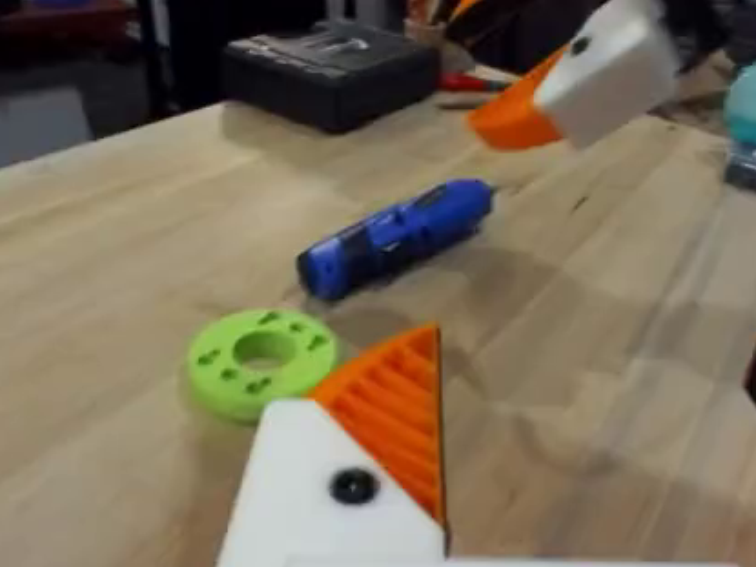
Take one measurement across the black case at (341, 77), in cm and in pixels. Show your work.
True span ~ 22.9 cm
Edge pixels: (227, 47), (419, 98)
Span in the image = sqrt((419 - 227)**2 + (98 - 47)**2) = 199 px
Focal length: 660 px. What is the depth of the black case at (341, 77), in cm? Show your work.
Depth = focal length * true span / span in the image = 660 * 22.9 / 199 = 75.9 cm
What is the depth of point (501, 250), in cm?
57.0
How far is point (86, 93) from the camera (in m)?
2.867
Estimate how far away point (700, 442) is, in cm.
41.3
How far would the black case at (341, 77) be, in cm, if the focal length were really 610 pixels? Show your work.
Depth = focal length * true span / span in the image = 610 * 22.9 / 199 = 70.2 cm
